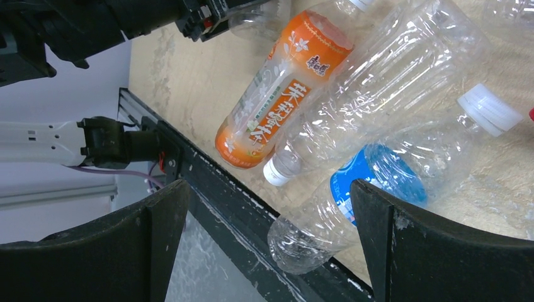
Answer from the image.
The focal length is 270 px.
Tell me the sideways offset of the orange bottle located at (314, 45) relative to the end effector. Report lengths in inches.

right: 1.4 inches

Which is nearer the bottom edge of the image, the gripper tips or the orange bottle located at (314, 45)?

the gripper tips

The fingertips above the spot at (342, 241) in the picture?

yes

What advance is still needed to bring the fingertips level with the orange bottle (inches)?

4.9 inches

